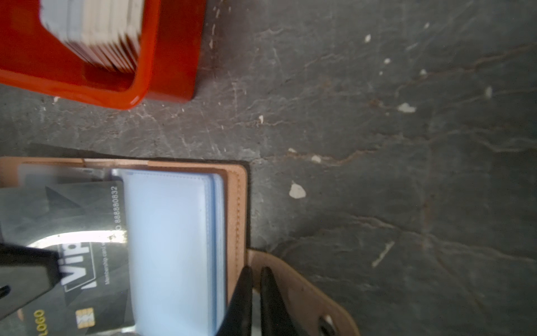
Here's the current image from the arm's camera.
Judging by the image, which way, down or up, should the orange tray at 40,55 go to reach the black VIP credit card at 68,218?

Down

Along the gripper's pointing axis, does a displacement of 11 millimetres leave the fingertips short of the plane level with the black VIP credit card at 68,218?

Yes

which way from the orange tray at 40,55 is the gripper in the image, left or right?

Right

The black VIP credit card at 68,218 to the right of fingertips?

No

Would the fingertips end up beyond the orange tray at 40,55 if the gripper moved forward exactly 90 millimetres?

Yes

